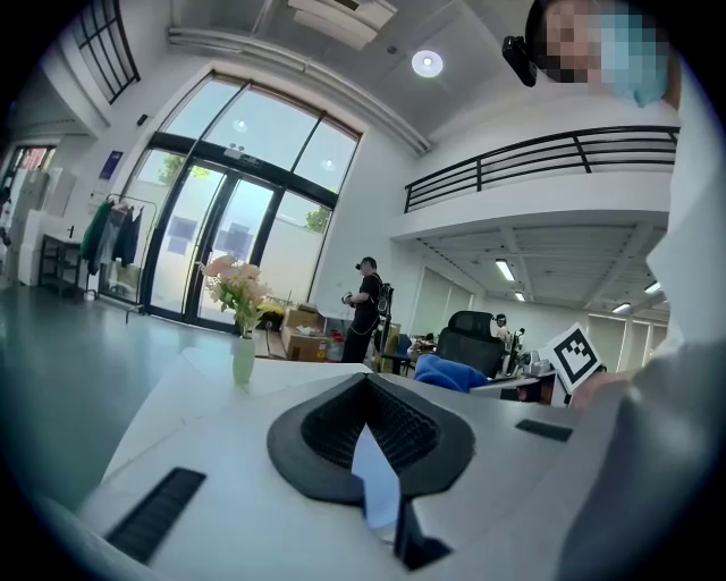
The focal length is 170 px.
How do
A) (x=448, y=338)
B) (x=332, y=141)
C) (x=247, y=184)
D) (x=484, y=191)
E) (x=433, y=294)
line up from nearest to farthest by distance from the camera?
(x=448, y=338) → (x=484, y=191) → (x=247, y=184) → (x=332, y=141) → (x=433, y=294)

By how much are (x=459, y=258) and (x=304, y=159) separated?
12.885 feet

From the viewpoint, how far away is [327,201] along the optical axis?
2.763 m

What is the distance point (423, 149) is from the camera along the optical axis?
3.158m

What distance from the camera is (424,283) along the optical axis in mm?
3975

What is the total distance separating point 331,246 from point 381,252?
967mm

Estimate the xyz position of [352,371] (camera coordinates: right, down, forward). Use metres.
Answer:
(-0.044, 0.337, 0.657)

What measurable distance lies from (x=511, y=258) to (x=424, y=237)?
5.950ft

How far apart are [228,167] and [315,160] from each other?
4.821 ft

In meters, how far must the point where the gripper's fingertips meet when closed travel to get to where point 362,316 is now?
1.927

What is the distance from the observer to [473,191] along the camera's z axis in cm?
217.9

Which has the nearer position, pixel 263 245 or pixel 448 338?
pixel 448 338

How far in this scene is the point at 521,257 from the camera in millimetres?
2448

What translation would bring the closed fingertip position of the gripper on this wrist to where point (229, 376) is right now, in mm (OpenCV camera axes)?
(-372, 185, 259)

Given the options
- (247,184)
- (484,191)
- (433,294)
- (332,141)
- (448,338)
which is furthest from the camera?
(433,294)

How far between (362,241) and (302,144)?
6.856 feet

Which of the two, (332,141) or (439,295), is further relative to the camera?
(439,295)

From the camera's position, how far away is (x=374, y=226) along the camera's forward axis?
301.0 cm

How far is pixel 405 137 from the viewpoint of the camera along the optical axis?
9.781ft

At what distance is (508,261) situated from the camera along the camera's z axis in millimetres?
2912

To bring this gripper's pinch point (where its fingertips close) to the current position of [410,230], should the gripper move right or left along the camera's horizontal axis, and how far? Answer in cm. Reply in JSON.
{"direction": "right", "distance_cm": 81.0}

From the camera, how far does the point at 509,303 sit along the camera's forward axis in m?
4.515

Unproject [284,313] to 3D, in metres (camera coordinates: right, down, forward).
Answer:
(-1.100, 0.344, 2.252)

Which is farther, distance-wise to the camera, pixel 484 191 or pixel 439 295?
pixel 439 295

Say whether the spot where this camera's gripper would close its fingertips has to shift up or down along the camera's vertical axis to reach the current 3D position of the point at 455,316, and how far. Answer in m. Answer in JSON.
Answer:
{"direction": "down", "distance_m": 0.139}

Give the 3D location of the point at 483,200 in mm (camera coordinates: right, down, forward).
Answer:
(1570, -1159, 1813)

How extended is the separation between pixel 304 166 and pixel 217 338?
3.024 metres
